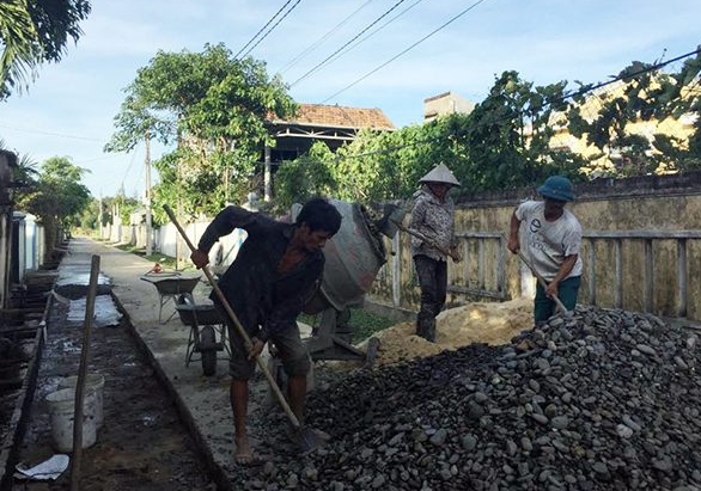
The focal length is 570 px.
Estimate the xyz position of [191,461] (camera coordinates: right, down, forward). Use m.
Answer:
(-1.14, 1.55, 4.06)

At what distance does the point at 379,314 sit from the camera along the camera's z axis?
9777mm

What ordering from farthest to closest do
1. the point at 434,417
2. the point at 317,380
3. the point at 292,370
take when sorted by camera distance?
the point at 317,380 > the point at 292,370 > the point at 434,417

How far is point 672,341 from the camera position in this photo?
3.93 m

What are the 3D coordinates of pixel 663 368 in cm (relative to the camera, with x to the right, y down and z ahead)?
(192, 76, 354)

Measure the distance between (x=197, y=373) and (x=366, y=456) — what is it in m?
3.16

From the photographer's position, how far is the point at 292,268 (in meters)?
3.63

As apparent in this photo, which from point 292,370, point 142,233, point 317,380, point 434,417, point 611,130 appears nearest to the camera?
point 434,417

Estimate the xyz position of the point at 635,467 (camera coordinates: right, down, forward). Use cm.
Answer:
(134, 104, 269)

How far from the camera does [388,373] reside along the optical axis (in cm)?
466

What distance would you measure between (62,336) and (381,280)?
5.29 metres

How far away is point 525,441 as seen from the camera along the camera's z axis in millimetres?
2821

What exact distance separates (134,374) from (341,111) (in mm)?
19808

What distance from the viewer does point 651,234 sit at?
18.5 feet

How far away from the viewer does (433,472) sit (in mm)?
2796

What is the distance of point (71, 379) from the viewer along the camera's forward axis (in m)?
4.56

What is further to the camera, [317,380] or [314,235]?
[317,380]

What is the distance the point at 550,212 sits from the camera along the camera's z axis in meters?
4.73

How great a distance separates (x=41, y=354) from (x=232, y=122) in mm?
13070

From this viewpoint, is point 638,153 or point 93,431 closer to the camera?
point 93,431

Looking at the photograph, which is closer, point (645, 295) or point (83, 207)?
point (645, 295)

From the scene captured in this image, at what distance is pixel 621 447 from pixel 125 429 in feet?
12.5

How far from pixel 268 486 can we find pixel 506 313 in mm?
4176
